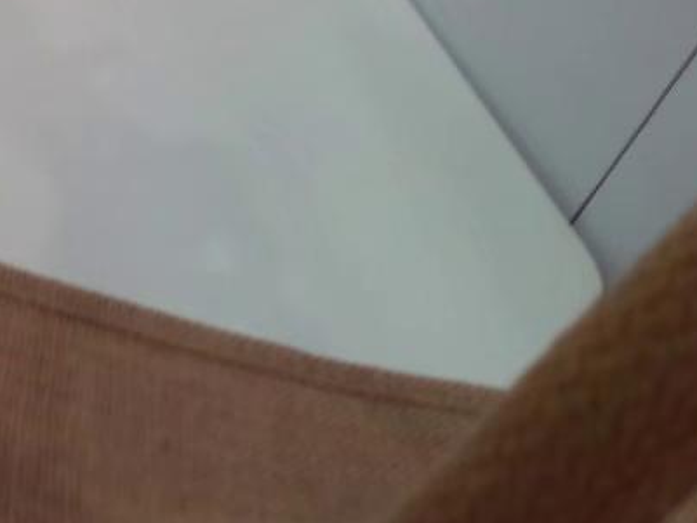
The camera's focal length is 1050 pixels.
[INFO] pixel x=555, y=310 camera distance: 42.6 cm
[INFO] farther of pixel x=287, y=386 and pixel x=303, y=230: pixel x=303, y=230
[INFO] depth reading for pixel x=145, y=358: 32.4 cm
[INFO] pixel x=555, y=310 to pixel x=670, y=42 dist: 13.2 cm
